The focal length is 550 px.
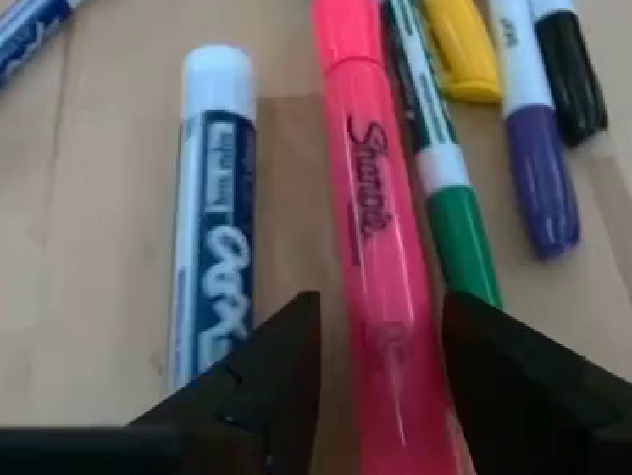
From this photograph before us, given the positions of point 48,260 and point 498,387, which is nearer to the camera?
point 498,387

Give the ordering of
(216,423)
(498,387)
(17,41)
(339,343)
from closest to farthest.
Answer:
(216,423) < (498,387) < (339,343) < (17,41)

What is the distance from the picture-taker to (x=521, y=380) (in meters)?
0.072

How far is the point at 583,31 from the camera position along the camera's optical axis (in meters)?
0.152

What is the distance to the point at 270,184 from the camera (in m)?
0.135

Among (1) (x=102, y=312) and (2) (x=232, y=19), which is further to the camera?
(2) (x=232, y=19)

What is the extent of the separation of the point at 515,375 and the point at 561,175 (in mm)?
67

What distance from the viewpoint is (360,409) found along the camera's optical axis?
10.4 centimetres

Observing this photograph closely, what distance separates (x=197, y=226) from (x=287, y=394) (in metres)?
0.054

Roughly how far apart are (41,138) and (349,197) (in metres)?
0.082

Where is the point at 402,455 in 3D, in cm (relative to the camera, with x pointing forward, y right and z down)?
(9.7, 1.5, 3.8)

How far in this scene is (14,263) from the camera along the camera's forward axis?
0.128m

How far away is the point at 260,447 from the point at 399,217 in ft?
0.217

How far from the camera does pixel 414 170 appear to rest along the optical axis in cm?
13.5

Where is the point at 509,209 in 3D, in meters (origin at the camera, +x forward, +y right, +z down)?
(0.131, 0.047, -0.007)

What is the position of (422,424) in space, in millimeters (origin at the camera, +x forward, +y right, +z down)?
(98, 19, 34)

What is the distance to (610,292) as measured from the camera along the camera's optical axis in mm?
124

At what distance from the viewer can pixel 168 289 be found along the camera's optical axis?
12.5cm

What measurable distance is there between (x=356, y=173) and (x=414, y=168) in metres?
0.024

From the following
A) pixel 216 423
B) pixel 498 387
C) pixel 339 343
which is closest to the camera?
pixel 216 423

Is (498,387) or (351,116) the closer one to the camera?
(498,387)

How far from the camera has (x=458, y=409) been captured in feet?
0.321

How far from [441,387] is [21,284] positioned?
0.311ft
